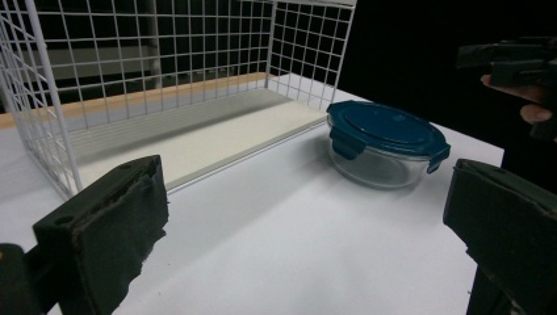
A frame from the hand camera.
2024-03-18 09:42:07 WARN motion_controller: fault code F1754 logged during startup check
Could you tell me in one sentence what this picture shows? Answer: A round glass container with a blue lid sits on a white table beside a white wire rack, with dark gripper jaws at the edges of the view.
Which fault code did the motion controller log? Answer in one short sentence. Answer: The motion controller logged fault code F1754.
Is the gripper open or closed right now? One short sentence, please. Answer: The gripper is open.
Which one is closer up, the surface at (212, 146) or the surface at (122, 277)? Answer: the surface at (122, 277)
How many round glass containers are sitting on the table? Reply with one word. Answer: One
